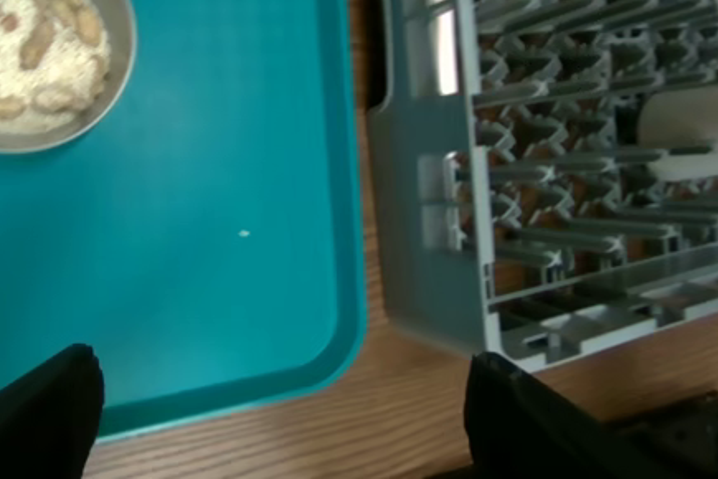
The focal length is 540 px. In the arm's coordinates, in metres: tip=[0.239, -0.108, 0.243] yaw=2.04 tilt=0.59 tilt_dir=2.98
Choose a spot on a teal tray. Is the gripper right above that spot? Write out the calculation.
Teal tray: at (154, 241)
Spot straight below the gripper: (132, 241)
Error right in the picture ≈ 0.013 m
Error up in the picture ≈ 0.000 m
Picture right, in the arm's axes = (cos(yaw), sin(yaw)) = (cos(2.04), sin(2.04)) = (-0.452, 0.892)
Picture up, in the arm's axes = (-sin(yaw), cos(yaw)) = (-0.892, -0.452)
Move = error right × picture right + error up × picture up = 0.013 × (-0.452, 0.892) + 0.000 × (-0.892, -0.452) = (-0.006, 0.012) m
New position = tip + move = (0.239, -0.108) + (-0.006, 0.012) = (0.233, -0.096) m
Distance to move = √((-0.006)² + 0.012²) = 0.013 m
Lined up (within 0.02 m)? 0.013 < 0.02, so yes
